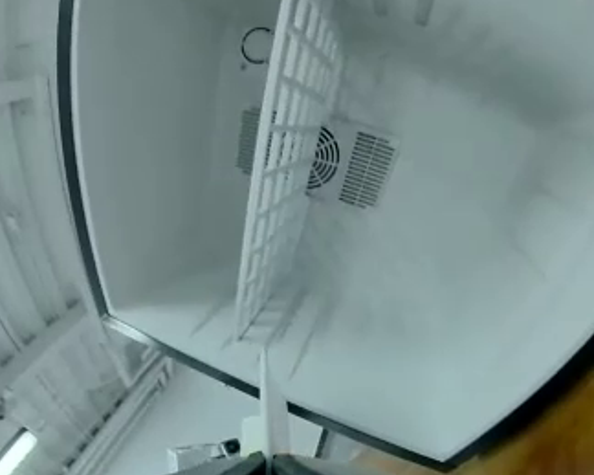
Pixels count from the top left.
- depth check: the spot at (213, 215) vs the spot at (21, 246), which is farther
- the spot at (21, 246)
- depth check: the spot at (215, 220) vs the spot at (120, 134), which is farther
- the spot at (215, 220)
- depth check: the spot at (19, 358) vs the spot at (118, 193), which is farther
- the spot at (19, 358)
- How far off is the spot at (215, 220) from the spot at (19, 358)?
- 117.1 in
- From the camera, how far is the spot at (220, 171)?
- 17.7 in
